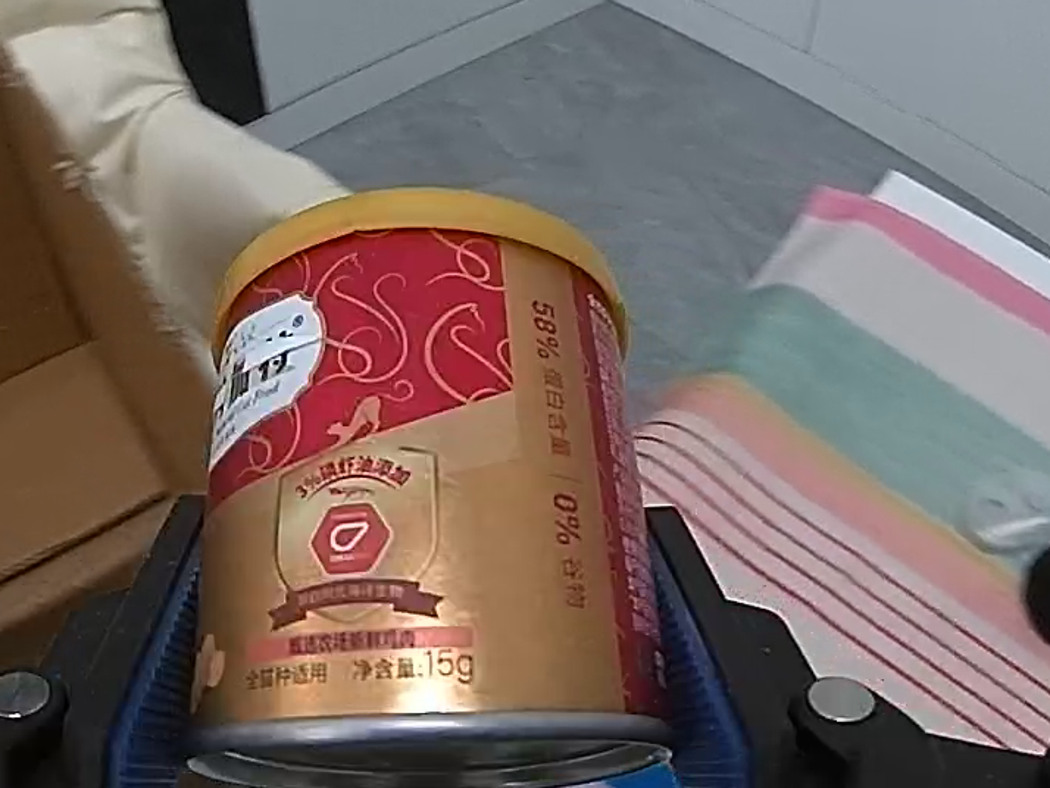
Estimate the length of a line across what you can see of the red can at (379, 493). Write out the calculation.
True span ≈ 4.7 cm
Edge pixels: (206, 493), (640, 493)
Span in the image = 640 − 206 = 434 px
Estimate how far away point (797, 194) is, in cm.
122.6
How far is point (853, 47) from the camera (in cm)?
126.4
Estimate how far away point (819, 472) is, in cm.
39.4
